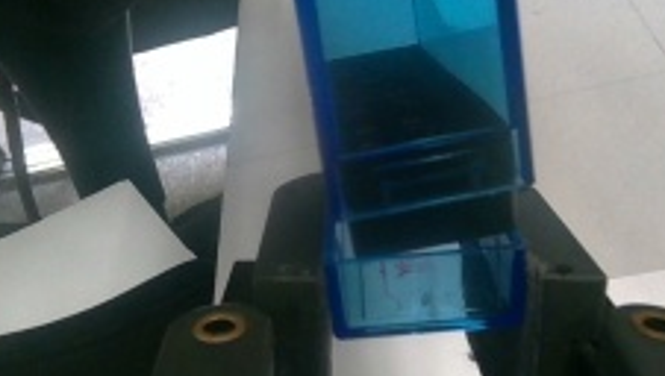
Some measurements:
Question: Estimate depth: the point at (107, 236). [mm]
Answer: 314

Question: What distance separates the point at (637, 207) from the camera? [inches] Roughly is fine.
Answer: 9

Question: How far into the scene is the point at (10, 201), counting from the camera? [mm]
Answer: 1373

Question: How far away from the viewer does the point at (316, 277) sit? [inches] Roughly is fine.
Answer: 3

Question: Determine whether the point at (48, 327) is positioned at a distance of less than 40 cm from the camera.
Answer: yes

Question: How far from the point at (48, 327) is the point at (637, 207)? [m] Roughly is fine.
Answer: 0.24

